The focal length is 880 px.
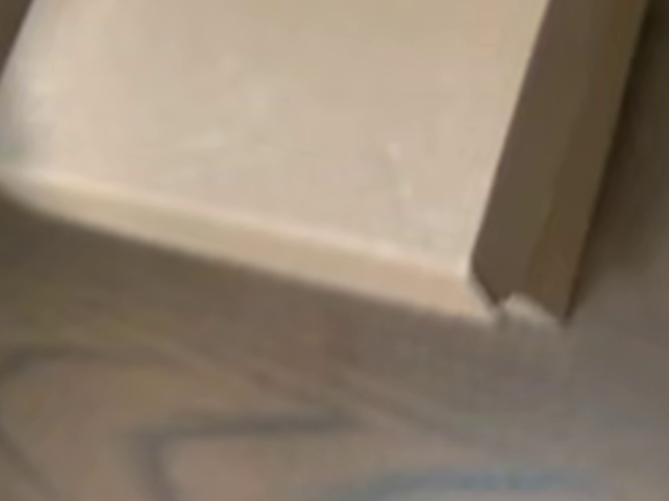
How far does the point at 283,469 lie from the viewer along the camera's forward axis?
35.7cm

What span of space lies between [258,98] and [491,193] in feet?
0.27

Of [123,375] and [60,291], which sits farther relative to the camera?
[60,291]

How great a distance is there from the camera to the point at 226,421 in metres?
0.38

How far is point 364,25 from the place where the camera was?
10.30 inches

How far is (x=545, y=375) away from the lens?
1.036 ft

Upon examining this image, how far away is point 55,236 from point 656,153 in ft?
0.95

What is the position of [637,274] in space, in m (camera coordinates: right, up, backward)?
(0.110, -0.009, -0.309)

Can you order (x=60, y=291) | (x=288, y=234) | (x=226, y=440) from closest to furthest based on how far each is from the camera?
(x=288, y=234) < (x=226, y=440) < (x=60, y=291)

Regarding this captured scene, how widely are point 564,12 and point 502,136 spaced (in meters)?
0.05

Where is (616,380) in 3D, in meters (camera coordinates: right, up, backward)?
(0.100, -0.046, -0.304)

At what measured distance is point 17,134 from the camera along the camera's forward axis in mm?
314

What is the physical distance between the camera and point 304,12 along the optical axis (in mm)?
273

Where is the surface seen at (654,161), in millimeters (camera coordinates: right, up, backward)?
(118, 33, -317)

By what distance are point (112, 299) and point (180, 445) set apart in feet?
0.27

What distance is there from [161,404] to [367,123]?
19.7 cm

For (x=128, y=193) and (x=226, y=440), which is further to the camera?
(x=226, y=440)

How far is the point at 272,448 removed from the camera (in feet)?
1.19

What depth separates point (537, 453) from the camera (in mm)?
311

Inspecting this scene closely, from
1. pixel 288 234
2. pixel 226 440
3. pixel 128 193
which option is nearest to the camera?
pixel 288 234

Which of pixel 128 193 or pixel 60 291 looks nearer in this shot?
pixel 128 193

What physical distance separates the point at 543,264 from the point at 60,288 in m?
0.25

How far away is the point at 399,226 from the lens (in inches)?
9.32
